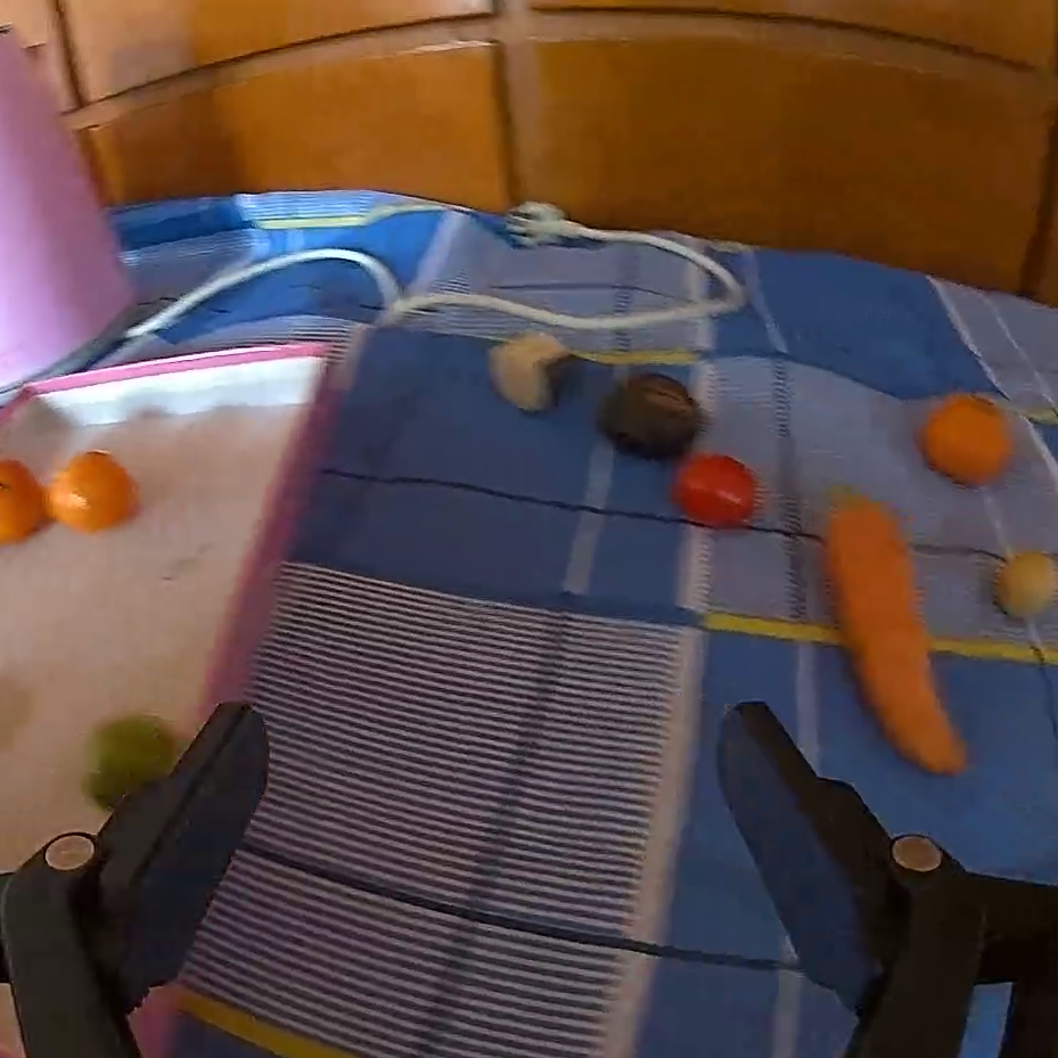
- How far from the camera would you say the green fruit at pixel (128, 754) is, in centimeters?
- 15.6 centimeters.
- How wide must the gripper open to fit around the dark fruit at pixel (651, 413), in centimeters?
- 4.1 centimeters.
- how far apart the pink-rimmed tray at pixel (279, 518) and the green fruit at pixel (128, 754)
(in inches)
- 4.0 inches.
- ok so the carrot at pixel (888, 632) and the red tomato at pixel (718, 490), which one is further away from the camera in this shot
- The red tomato.
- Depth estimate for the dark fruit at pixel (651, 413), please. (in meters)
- 0.273 meters.
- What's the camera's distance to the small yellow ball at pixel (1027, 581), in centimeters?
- 19.1 centimeters.
